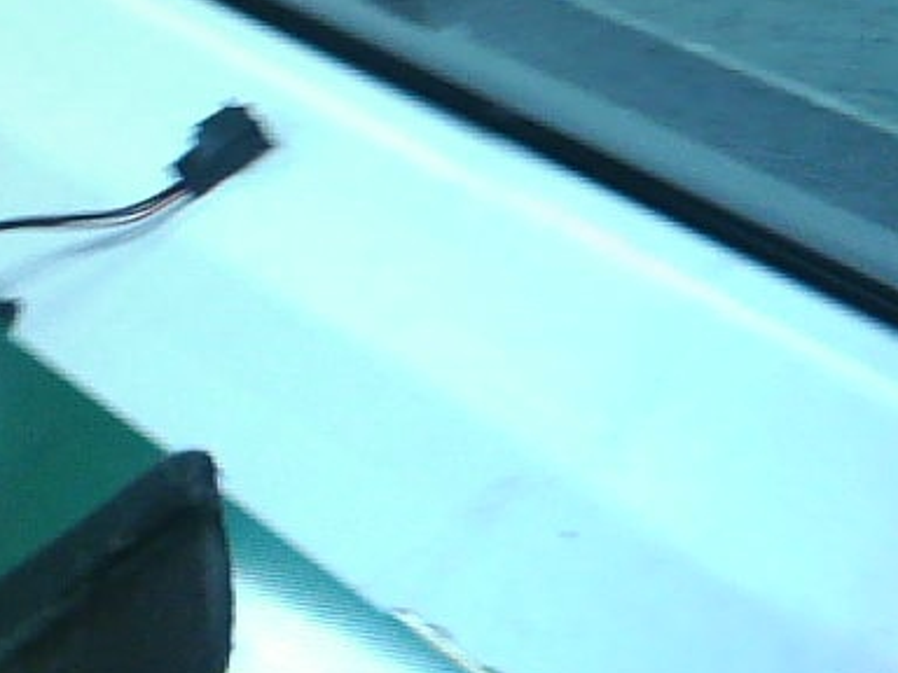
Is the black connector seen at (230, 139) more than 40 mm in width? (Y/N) N
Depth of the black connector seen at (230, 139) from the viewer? 43.3 cm
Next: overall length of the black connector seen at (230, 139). 3.5 cm
